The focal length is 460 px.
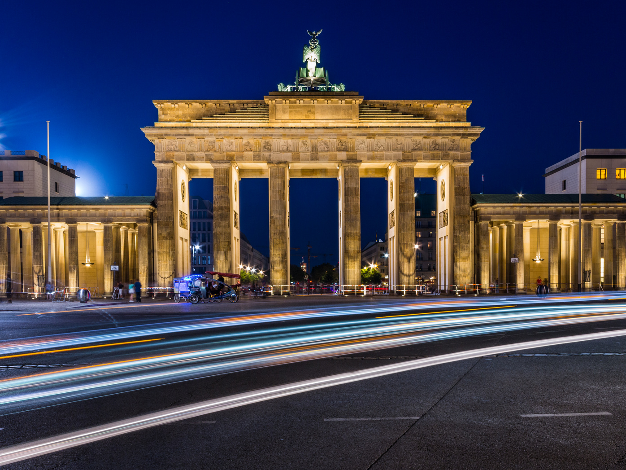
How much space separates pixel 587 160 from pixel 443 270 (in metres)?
27.3

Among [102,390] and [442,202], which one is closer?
[102,390]

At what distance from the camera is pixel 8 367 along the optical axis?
10222 millimetres

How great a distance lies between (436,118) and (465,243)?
12.5 metres

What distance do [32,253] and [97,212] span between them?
25.4ft

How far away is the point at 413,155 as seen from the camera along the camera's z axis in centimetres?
4463

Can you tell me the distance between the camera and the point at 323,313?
2101cm

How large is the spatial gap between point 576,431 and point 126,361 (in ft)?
28.8

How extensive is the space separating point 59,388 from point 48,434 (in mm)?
2506

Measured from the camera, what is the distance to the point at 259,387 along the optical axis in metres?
8.33

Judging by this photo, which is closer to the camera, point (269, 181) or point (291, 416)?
point (291, 416)

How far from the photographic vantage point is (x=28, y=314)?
2282cm

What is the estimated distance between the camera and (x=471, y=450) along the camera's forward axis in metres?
5.53

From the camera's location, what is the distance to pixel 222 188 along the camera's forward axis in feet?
145

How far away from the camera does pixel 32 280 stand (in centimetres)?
4678

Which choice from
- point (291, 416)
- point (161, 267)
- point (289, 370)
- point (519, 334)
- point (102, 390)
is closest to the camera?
point (291, 416)

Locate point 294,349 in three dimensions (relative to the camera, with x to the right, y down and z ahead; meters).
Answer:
(-0.48, 2.96, 12.07)

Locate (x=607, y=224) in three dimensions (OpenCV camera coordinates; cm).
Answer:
(2928, -104, 4609)

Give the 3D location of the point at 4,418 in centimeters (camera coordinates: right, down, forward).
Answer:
(-446, 265, 673)

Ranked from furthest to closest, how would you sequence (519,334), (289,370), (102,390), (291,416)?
(519,334), (289,370), (102,390), (291,416)

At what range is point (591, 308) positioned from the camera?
21946 mm

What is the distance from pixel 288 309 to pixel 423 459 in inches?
742

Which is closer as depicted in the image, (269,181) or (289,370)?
(289,370)
